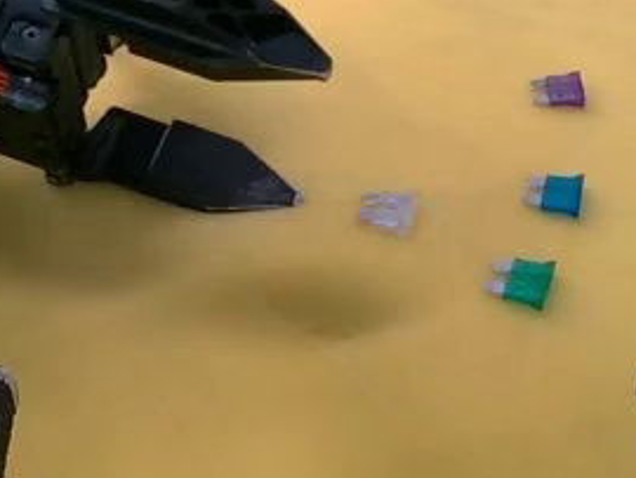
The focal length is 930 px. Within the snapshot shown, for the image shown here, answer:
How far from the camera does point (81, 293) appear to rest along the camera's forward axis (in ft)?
0.921

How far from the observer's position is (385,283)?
0.284 m

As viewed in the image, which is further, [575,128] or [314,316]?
[575,128]

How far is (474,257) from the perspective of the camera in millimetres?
293

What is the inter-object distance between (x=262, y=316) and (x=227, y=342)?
0.046 ft

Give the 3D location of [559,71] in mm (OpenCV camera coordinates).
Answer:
(93, -64, 375)

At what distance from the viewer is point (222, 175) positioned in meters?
0.318

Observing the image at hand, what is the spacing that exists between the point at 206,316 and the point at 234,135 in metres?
0.092

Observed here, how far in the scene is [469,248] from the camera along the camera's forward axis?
11.65 inches

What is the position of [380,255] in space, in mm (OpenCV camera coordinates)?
(19, 6, 294)

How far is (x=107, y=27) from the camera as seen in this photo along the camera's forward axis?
0.252 m

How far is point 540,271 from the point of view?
27.9 cm

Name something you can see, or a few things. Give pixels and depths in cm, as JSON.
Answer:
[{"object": "purple fuse", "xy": [561, 88], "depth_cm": 36.0}]

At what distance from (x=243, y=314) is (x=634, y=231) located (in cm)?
12.7

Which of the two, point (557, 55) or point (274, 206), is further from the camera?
point (557, 55)

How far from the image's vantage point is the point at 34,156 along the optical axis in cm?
28.7

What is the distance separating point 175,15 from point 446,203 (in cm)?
11.6

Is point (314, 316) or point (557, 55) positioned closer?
point (314, 316)
